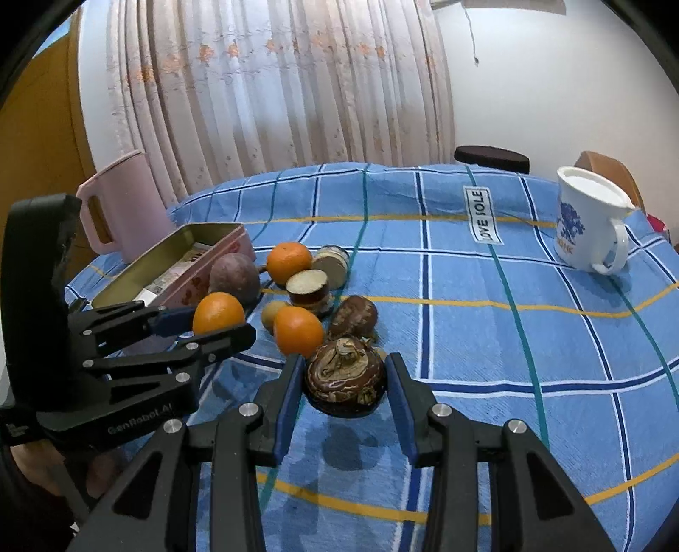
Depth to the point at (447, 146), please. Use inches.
Its depth is about 75.8 in.
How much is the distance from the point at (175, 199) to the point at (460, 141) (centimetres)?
The distance is about 232.2 cm.
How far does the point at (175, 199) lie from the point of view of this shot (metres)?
I'd estimate 0.865 m.
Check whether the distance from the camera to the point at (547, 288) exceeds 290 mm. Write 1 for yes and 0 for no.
0
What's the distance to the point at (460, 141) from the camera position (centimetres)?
About 194.0 cm.
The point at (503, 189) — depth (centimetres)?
That's 27.9 cm.
